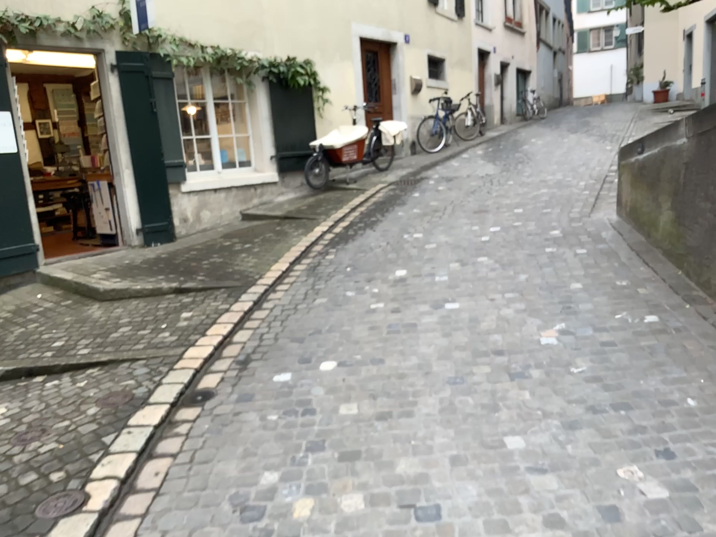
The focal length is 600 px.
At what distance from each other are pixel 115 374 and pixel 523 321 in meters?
2.56

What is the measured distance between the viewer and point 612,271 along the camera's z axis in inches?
173

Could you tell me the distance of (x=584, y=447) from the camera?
248cm

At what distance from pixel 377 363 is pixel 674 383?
153 cm

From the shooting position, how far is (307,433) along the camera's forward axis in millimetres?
2854

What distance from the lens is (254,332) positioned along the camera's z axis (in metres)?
4.25

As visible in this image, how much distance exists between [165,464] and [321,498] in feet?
2.66

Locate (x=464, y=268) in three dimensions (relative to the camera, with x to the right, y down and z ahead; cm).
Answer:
(92, 0, 495)

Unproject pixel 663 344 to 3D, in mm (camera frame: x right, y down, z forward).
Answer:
(1687, 408, 3264)

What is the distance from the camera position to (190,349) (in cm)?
395

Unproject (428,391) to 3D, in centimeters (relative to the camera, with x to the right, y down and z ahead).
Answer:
(39, 63, 311)

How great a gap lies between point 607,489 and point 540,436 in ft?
1.33

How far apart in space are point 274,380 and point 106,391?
0.97 m

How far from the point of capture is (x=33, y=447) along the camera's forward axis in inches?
115

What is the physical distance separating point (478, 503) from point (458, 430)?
0.51 metres

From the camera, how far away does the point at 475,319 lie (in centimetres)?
394

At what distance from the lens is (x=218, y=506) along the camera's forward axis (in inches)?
93.8

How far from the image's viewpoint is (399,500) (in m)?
2.29
